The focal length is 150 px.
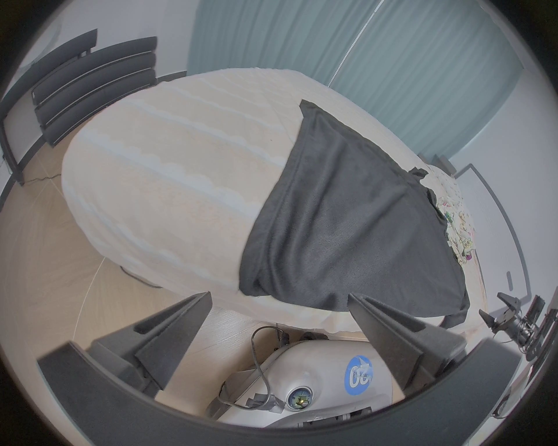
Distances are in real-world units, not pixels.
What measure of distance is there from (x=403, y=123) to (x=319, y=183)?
1.920 metres

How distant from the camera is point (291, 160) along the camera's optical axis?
17.3 cm

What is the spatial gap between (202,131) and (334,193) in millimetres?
167

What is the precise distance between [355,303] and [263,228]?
84 millimetres

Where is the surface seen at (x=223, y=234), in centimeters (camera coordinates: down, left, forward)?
(0.9, 4.2, 11.2)

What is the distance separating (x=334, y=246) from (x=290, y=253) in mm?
42

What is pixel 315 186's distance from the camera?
15.5 centimetres

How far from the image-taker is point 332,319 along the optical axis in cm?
14.9

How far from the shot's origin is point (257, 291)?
0.114m

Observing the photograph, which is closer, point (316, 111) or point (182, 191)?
point (182, 191)

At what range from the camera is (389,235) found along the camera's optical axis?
6.65 inches

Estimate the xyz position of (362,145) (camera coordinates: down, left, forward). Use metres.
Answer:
(-0.178, -0.190, 0.293)

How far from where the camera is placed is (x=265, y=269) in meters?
0.113

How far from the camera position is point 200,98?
0.184 metres

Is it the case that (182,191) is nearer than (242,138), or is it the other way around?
(182,191)

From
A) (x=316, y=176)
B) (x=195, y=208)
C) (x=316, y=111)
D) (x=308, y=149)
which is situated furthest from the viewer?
(x=316, y=111)

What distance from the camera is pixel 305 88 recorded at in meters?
0.503

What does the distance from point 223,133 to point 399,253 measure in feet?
0.866

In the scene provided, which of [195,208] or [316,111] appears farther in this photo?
[316,111]

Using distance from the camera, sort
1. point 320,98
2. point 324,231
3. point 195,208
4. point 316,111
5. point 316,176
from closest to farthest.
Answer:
point 195,208 < point 324,231 < point 316,176 < point 316,111 < point 320,98

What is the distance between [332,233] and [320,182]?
2.32 inches

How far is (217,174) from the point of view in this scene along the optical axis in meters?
0.126

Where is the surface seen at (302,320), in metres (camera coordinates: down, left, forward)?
(0.114, -0.028, 0.157)
